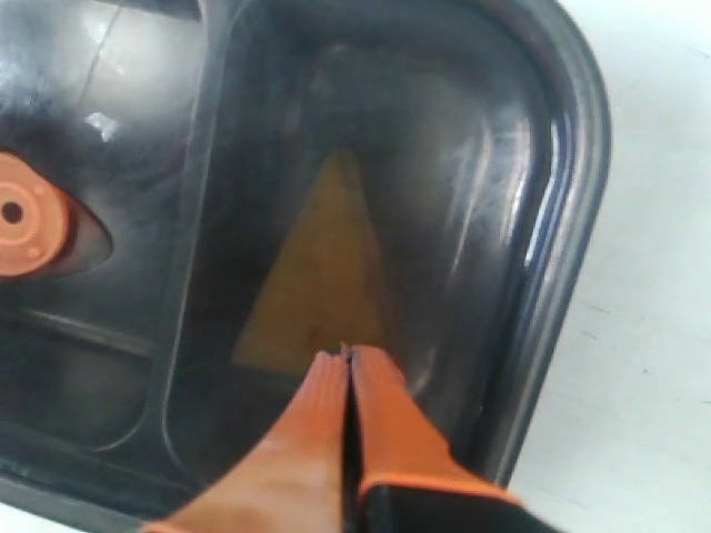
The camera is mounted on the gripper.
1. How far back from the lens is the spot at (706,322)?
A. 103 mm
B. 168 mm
B.
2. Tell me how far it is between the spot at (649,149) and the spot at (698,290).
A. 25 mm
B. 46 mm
B.
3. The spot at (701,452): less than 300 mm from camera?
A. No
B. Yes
B.
